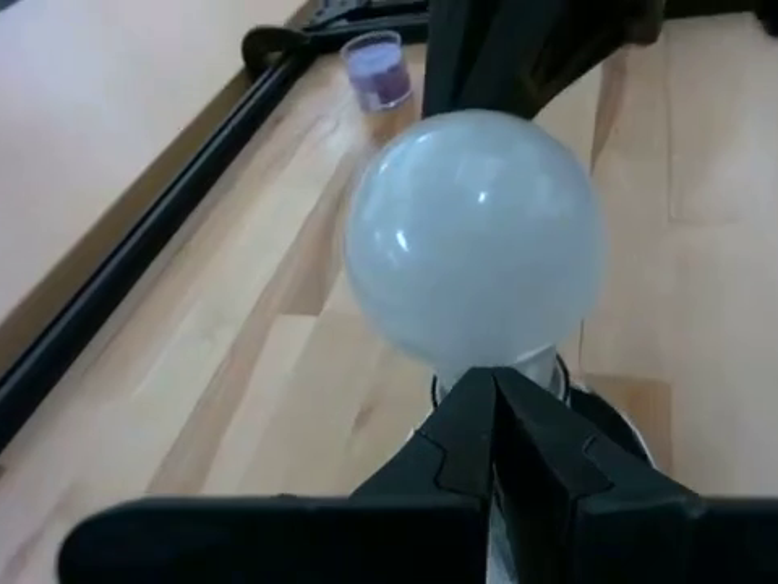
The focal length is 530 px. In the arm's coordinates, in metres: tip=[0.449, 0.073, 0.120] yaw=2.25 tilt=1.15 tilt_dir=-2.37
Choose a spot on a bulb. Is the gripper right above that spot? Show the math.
Bulb: pixel (472, 236)
Going straight down, the gripper lands at: (535, 573)
Gap right in the image ≈ 0.001 m
Gap up in the image ≈ 0.026 m
Image right, in the arm's axes = (cos(yaw), sin(yaw)) = (cos(2.25), sin(2.25)) = (-0.628, 0.778)
Image up, in the arm's axes = (-sin(yaw), cos(yaw)) = (-0.778, -0.628)
Move = gap right * image right + gap up * image up = 0.001 * (-0.628, 0.778) + 0.026 * (-0.778, -0.628) = (-0.021, -0.016) m
New position = tip + move = (0.449, 0.073) + (-0.021, -0.016) = (0.428, 0.057) m
Length of the move = sqrt((-0.021)^2 + (-0.016)^2) = 0.026 m
Lined up (within 0.02 m)? 0.026 >= 0.02, so no
